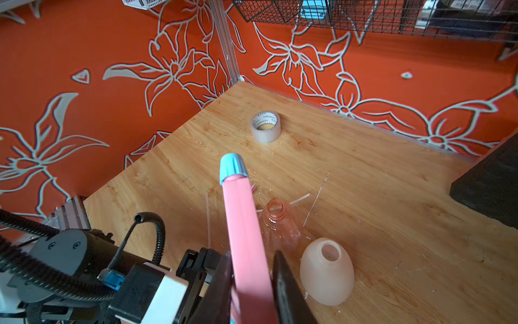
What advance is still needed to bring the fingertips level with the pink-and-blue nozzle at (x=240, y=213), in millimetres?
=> 6
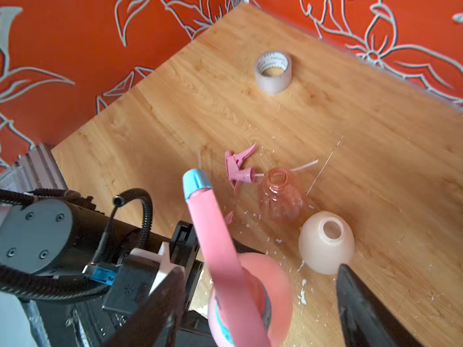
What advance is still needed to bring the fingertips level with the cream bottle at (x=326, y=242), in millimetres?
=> 123
